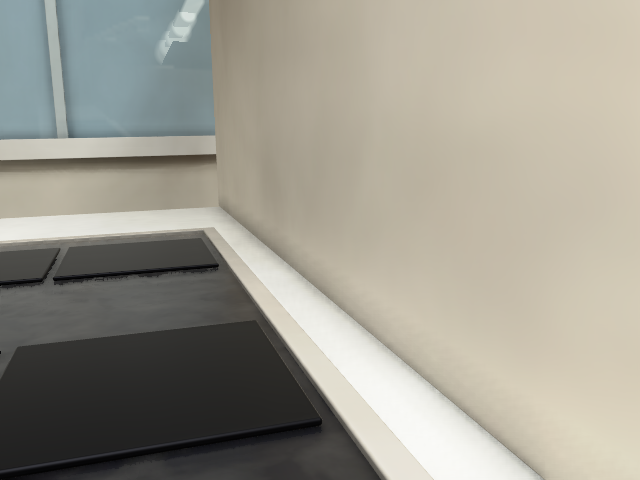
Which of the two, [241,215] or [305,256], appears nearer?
[305,256]

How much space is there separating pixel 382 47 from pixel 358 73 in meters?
0.053

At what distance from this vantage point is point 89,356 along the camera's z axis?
1.364 feet

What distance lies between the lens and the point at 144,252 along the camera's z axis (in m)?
0.767

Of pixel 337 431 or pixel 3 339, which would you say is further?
pixel 3 339

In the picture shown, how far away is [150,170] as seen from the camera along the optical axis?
6.398 feet

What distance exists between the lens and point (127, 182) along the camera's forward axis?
6.348ft

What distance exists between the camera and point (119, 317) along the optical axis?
1.699 ft

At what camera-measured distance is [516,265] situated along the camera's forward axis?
31.3cm

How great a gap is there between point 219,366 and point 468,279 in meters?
0.171

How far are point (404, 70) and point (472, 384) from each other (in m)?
0.219

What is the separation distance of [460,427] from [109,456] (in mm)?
200

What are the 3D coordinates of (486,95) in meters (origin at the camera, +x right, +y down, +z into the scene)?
(0.092, -0.080, 0.328)

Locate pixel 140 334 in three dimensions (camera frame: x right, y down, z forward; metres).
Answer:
(-0.138, 0.073, 0.459)

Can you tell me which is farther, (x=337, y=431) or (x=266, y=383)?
(x=266, y=383)

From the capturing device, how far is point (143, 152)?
1867 millimetres

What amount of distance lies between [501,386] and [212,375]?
0.579ft

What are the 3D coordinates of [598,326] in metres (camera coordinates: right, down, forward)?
(0.121, 0.038, 0.260)

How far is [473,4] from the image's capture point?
0.334 m

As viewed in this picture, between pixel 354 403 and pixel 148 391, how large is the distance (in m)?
0.124

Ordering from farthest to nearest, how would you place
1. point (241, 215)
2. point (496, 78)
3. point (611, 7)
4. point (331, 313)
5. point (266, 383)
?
point (241, 215) → point (331, 313) → point (266, 383) → point (496, 78) → point (611, 7)

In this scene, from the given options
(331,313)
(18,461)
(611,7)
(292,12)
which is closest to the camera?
(611,7)

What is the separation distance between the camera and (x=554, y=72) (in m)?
0.275
